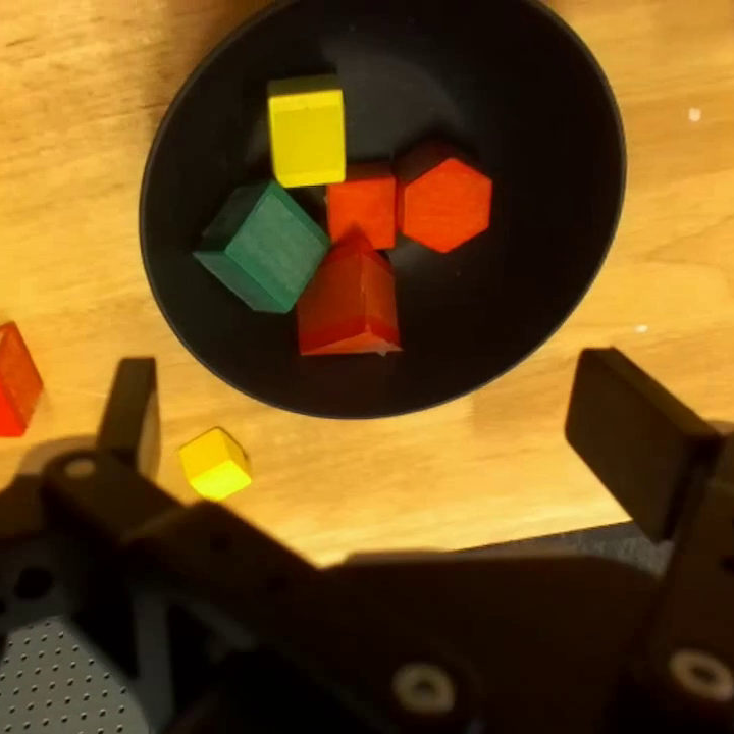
The yellow block at pixel column 309, row 139 lies at roughly 273 mm from the camera.
The green block at pixel column 274, row 246 is roughly 46 mm across.
Straight-line distance, the bowl at pixel column 524, row 285 to the red hexagonal block at pixel column 444, row 206: 48 mm.
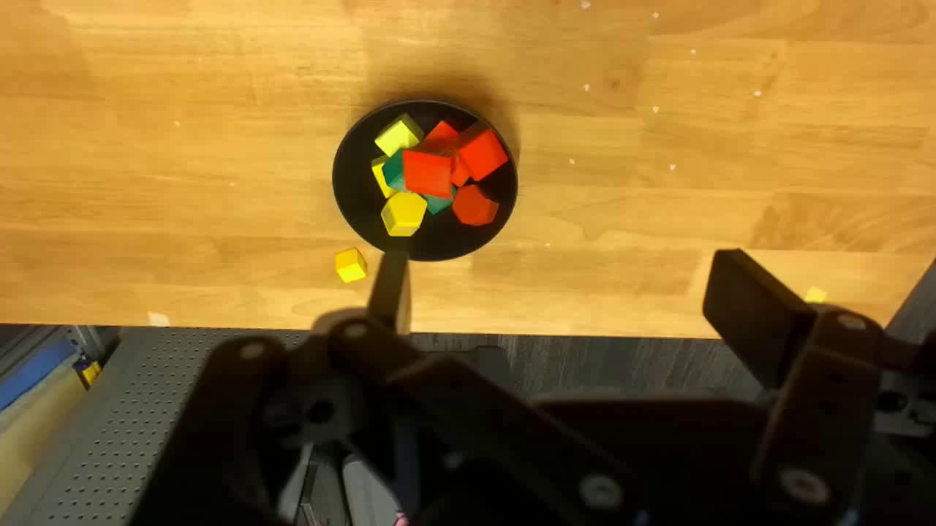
The black bowl at pixel column 350, row 194 lies at roughly 525 mm from the camera.
The black bowl at pixel column 350, row 194 is roughly 176 mm across.
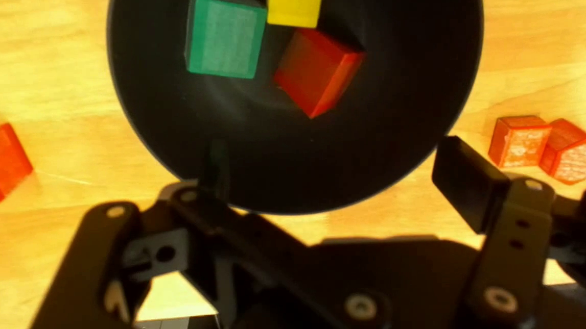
The green block at pixel column 227, row 35 lies at roughly 195 mm from the camera.
The red block at pixel column 317, row 72 is roughly 43 mm across.
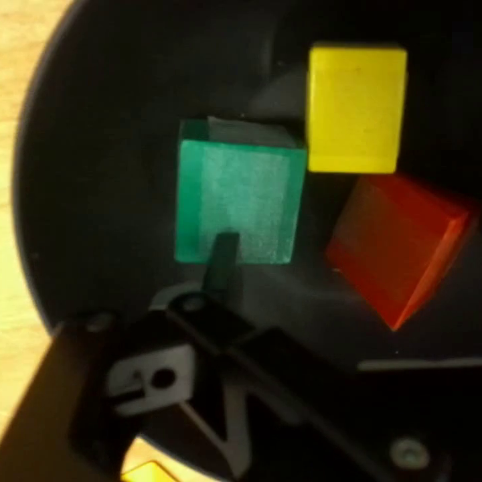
The green block at pixel column 242, row 187 lies at roughly 147 mm from the camera.
